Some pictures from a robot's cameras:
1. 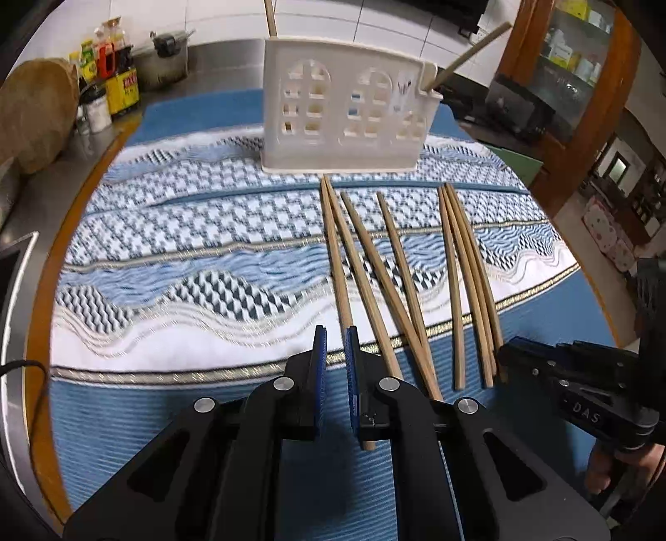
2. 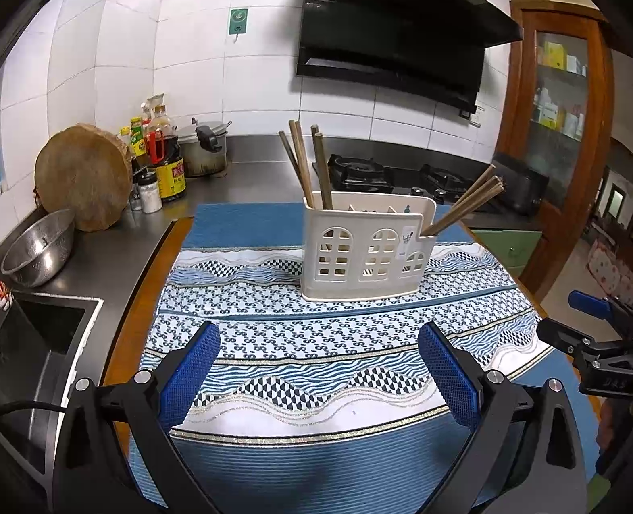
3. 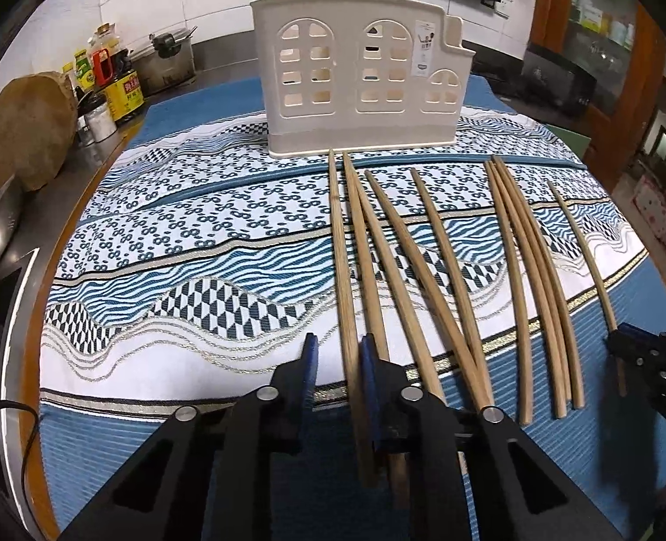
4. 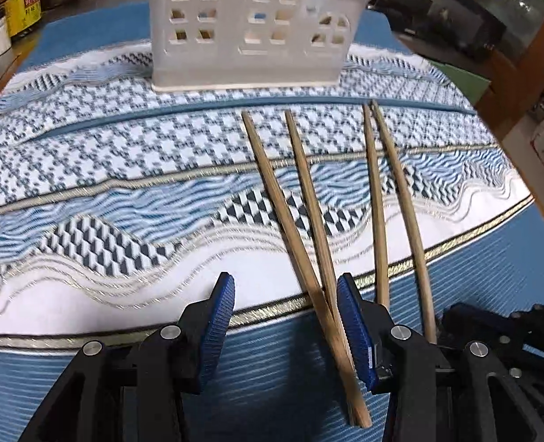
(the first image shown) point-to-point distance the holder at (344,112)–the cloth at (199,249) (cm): 17.9
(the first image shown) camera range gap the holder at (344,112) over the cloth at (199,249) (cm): 2.8
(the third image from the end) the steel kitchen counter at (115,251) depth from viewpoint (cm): 42.8
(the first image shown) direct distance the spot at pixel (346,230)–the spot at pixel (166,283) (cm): 15.2
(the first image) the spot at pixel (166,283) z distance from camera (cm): 16.3
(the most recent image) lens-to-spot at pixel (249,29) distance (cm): 17.8
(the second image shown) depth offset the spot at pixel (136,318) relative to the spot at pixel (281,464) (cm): 11.9
